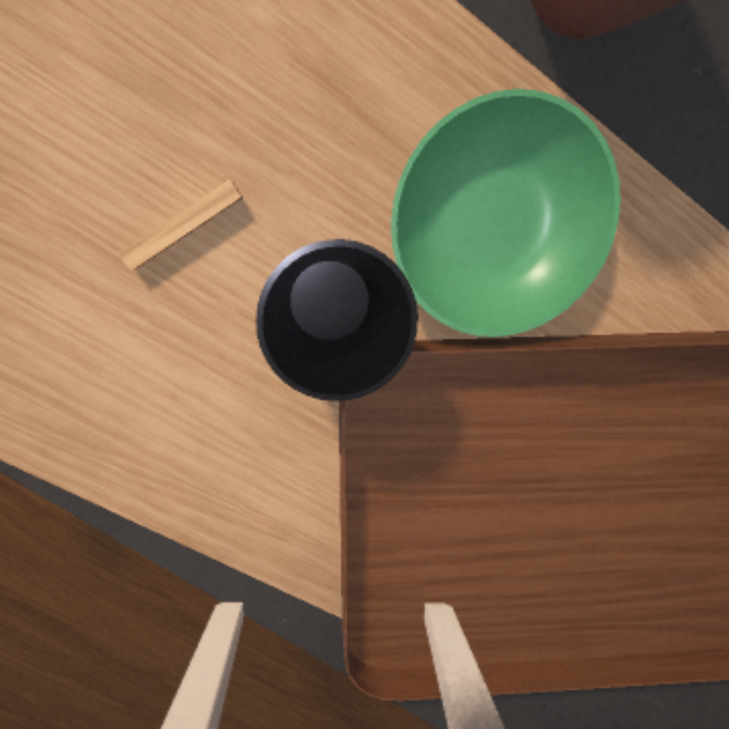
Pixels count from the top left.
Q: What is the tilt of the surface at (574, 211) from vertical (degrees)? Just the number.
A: 46
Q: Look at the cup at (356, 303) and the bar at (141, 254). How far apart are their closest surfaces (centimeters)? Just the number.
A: 4.7
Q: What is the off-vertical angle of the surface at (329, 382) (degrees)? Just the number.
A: 9
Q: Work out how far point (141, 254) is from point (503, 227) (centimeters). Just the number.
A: 20.8
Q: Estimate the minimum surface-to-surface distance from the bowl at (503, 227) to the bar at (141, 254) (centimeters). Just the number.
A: 8.3
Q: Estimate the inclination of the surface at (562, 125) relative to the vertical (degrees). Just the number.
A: 33
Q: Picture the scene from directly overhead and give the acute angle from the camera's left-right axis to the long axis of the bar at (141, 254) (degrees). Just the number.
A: 30
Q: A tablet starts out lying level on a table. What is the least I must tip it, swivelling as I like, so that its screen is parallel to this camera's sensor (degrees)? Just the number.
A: 17
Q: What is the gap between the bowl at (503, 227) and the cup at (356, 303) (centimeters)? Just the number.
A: 1.0
